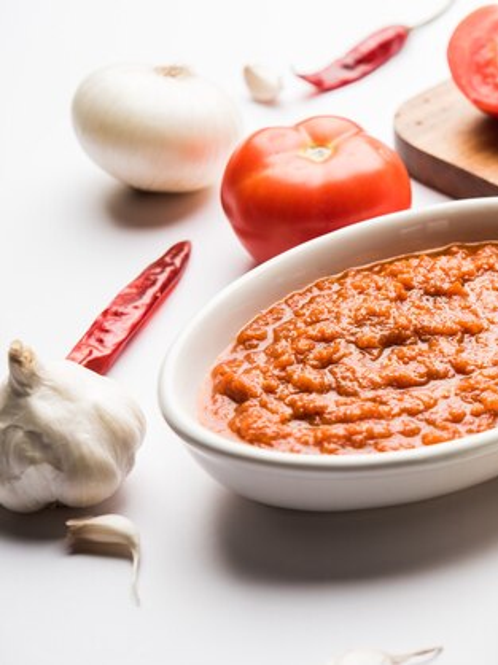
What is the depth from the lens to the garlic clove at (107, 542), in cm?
70.3
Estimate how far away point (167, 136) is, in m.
0.861
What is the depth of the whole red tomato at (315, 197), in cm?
82.1
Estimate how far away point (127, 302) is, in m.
0.803
